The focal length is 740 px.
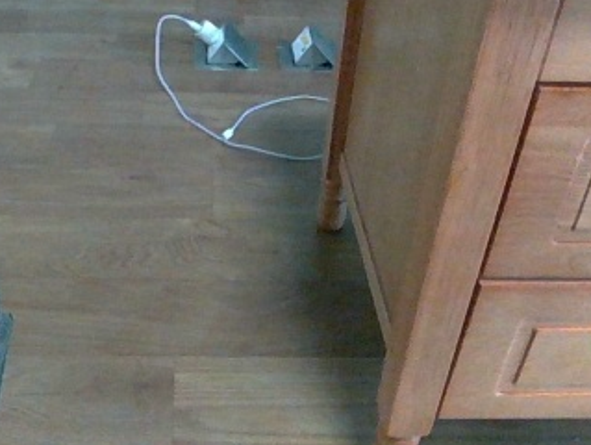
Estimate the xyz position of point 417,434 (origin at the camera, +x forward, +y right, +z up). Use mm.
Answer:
(639, 99, -174)

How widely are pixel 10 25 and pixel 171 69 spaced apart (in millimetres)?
380

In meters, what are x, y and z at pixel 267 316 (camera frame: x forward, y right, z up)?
(0.858, -0.033, -0.105)

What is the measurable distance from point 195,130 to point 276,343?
451 millimetres

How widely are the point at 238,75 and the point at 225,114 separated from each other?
0.142 metres

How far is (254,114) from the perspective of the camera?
3.983 ft

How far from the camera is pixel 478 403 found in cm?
61.4

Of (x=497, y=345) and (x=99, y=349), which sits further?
(x=99, y=349)

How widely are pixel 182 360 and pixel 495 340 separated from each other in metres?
0.359

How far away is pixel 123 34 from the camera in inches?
55.80

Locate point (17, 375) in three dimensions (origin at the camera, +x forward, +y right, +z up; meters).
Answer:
(0.761, -0.289, -0.159)

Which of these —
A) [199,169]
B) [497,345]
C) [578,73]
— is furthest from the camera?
[199,169]

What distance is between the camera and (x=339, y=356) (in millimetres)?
820

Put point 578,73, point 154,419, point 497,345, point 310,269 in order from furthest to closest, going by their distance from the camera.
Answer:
point 310,269 → point 154,419 → point 497,345 → point 578,73

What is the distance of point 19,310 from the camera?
0.832 m

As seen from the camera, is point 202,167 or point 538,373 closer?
point 538,373

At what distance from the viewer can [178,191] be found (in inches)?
40.41

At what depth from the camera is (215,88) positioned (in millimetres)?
1273

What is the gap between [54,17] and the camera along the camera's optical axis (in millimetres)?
1458

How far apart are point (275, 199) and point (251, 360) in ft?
0.956

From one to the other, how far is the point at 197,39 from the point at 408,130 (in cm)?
94.2

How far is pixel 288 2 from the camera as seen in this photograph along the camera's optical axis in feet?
5.285

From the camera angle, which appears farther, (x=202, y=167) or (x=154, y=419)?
(x=202, y=167)
